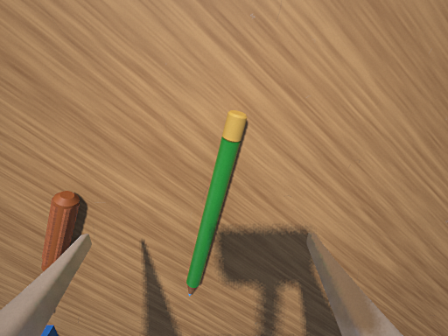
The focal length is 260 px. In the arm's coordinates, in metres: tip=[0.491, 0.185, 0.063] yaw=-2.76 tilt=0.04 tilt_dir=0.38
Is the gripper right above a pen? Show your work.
Pen: at (216, 194)
Spot straight below the gripper: (207, 187)
Error right in the picture ≈ 0.006 m
Error up in the picture ≈ 0.002 m
Picture right, in the arm's axes = (cos(yaw), sin(yaw)) = (cos(-2.76), sin(-2.76)) = (-0.928, -0.372)
Picture up, in the arm's axes = (-sin(yaw), cos(yaw)) = (0.372, -0.928)
Move = error right × picture right + error up × picture up = 0.006 × (-0.928, -0.372) + 0.002 × (0.372, -0.928) = (-0.005, -0.004) m
Target = tip + move = (0.491, 0.185) + (-0.005, -0.004) = (0.486, 0.181) m
Length of the move = √((-0.005)² + (-0.004)²) = 0.006 m
Lined up (within 0.02 m)? 0.006 < 0.02, so yes
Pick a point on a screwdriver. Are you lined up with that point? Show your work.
Screwdriver: at (59, 227)
Spot straight below the gripper: (207, 187)
Error right in the picture ≈ -0.089 m
Error up in the picture ≈ -0.021 m
Picture right, in the arm's axes = (cos(yaw), sin(yaw)) = (cos(-2.76), sin(-2.76)) = (-0.928, -0.372)
Picture up, in the arm's axes = (-sin(yaw), cos(yaw)) = (0.372, -0.928)
Move = error right × picture right + error up × picture up = -0.089 × (-0.928, -0.372) + (-0.021) × (0.372, -0.928) = (0.075, 0.053) m
Target = tip + move = (0.491, 0.185) + (0.075, 0.053) = (0.566, 0.238) m
Length of the move = √(0.075² + 0.053²) = 0.092 m
Lined up (within 0.02 m)? 0.092 ≥ 0.02, so no
